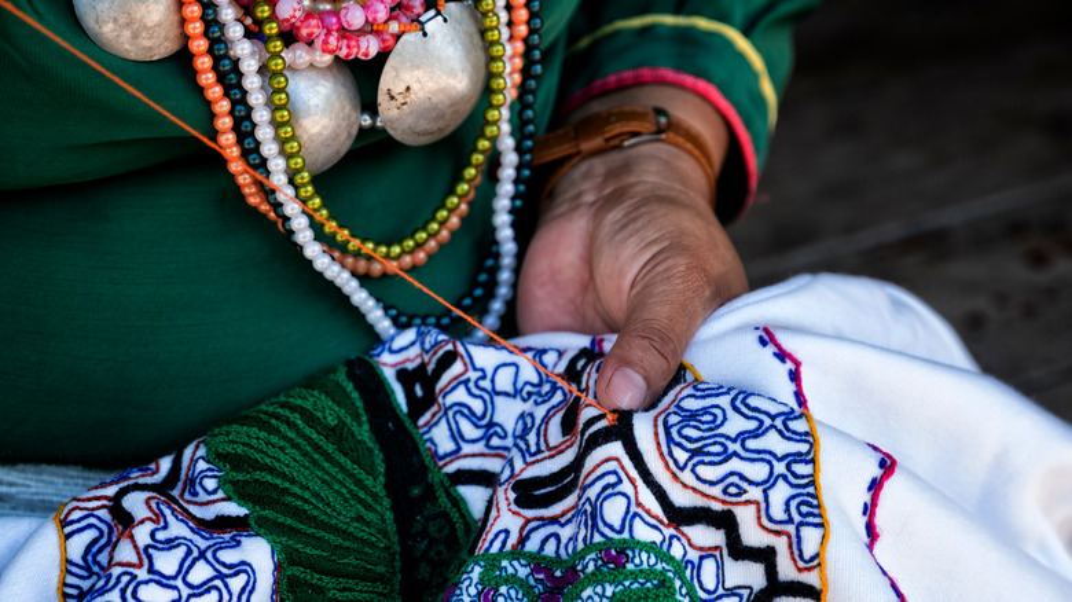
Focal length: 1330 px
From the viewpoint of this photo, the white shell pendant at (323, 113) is 48.7 centimetres away.
